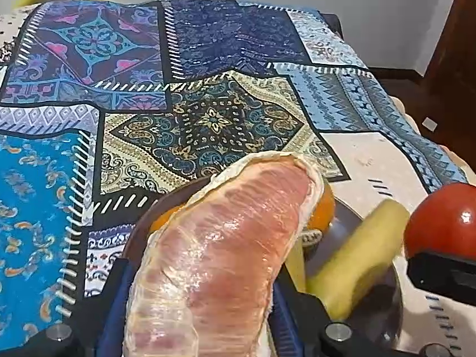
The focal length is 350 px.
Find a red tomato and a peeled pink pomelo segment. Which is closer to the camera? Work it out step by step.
Red tomato: at (456, 220), depth ≈ 11.3 cm
Peeled pink pomelo segment: at (197, 355), depth ≈ 8.6 cm
Depths: 8.6 < 11.3
Closer: peeled pink pomelo segment
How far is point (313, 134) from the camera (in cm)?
36.5
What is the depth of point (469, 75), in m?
1.488
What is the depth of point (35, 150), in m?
0.295
